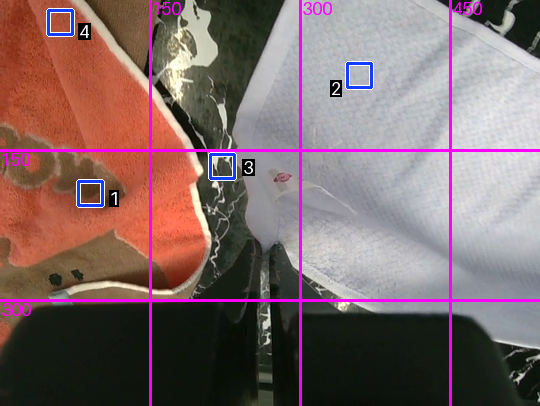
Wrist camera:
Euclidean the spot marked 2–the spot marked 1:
7.7 in
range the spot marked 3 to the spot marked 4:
4.7 in
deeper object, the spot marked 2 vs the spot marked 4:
The spot marked 2
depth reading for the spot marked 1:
8.9 in
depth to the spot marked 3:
9.2 in
